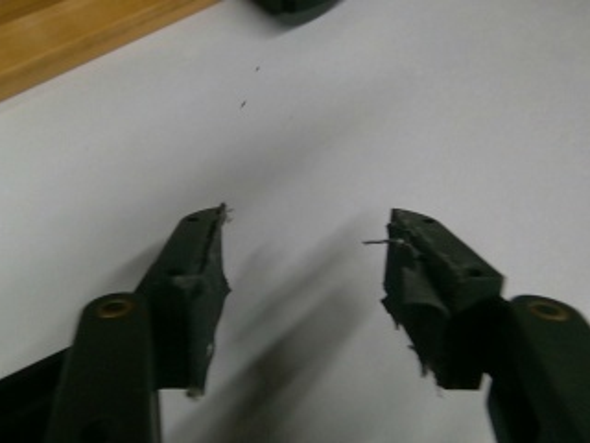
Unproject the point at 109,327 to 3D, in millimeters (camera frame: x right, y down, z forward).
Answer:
(-29, 17, 61)

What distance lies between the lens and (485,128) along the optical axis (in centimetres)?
15.9

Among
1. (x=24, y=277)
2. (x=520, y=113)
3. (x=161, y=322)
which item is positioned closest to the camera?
(x=161, y=322)

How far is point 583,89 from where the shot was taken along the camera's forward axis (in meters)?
0.177

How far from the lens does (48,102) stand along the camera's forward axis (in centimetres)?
13.3

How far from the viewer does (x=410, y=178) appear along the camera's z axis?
144mm

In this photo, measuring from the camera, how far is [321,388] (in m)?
0.110

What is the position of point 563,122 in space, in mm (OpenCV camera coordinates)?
(108, -40, 167)

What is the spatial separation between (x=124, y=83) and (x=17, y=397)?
0.115 metres

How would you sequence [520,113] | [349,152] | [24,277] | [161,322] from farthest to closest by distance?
[520,113] > [349,152] > [24,277] > [161,322]

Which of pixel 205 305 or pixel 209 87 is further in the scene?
pixel 209 87

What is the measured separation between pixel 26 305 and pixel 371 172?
11.5cm

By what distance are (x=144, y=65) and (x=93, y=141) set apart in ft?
0.122

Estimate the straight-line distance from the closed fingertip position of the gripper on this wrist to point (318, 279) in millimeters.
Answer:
16

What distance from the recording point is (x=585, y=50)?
0.613ft

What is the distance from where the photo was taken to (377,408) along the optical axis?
0.363 ft

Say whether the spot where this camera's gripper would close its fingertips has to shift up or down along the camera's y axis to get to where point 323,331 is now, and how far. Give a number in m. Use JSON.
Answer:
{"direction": "down", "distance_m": 0.025}

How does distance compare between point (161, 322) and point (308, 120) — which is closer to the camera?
point (161, 322)

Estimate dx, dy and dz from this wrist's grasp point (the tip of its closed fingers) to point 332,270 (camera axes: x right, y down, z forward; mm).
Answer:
(8, 9, 12)

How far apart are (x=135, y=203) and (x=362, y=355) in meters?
0.083

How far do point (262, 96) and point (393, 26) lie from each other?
7.2cm

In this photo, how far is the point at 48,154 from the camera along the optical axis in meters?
0.125

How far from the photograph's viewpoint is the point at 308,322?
11.7cm

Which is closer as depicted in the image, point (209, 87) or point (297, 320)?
point (297, 320)

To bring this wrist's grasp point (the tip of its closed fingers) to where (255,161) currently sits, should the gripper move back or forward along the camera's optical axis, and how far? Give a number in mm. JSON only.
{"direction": "forward", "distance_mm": 23}

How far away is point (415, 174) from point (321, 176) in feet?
0.113

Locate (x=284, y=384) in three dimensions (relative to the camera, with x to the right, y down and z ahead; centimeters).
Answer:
(-0.3, 4.5, 10.9)
